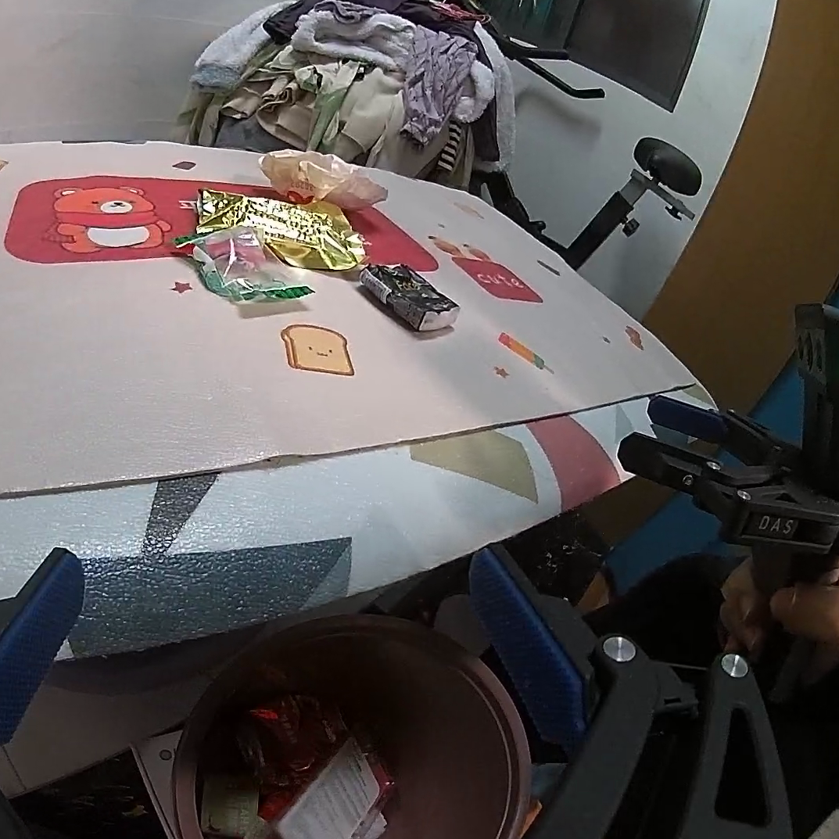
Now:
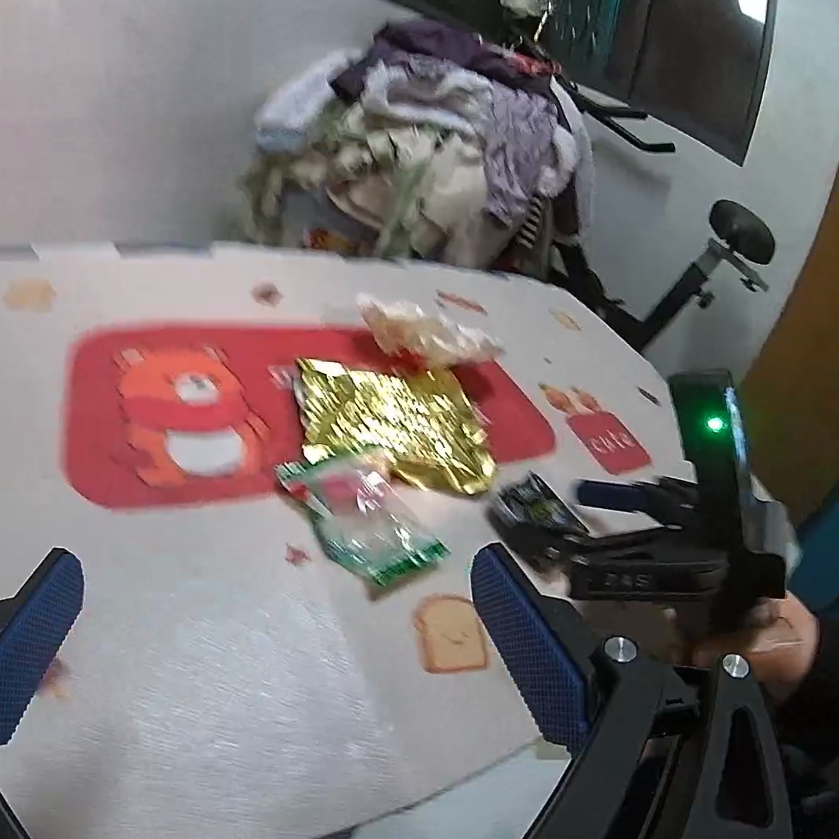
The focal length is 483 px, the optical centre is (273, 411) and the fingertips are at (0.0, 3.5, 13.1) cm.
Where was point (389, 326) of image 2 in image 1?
[281, 168]
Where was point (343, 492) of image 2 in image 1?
[224, 249]
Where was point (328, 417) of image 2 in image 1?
[219, 213]
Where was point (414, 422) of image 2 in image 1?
[293, 223]
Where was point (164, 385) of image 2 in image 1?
[90, 205]
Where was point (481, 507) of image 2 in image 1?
[352, 284]
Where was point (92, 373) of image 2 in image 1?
[34, 199]
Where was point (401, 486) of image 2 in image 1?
[279, 263]
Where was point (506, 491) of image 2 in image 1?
[374, 266]
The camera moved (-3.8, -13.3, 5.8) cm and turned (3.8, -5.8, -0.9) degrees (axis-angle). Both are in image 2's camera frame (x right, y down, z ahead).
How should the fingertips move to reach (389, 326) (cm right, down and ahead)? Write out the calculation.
In image 1: (281, 168)
Lens distortion: too large to triangulate
Depth ≈ 35.9 cm
Right of the camera ≈ 9.0 cm
Down from the camera ≈ -6.5 cm
From the fingertips = (right, down, depth) - fingertips = (9.0, -6.5, 35.9) - (0.0, 3.5, 13.1) = (9.0, -10.0, 22.8) cm
Between the fingers? no
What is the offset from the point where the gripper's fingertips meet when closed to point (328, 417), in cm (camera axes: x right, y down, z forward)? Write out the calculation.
In image 1: (219, 213)
Lens distortion: too large to triangulate
Depth ≈ 30.1 cm
Right of the camera = (x - centre x) · depth / focal length = (328 - 273) · 30.1 / 483 = 3.4 cm
Down from the camera = (y - centre y) · depth / focal length = (417 - 411) · 30.1 / 483 = 0.4 cm
From the fingertips = (right, down, depth) - fingertips = (3.4, 0.4, 30.1) - (0.0, 3.5, 13.1) = (3.4, -3.1, 17.0) cm
Between the fingers? no
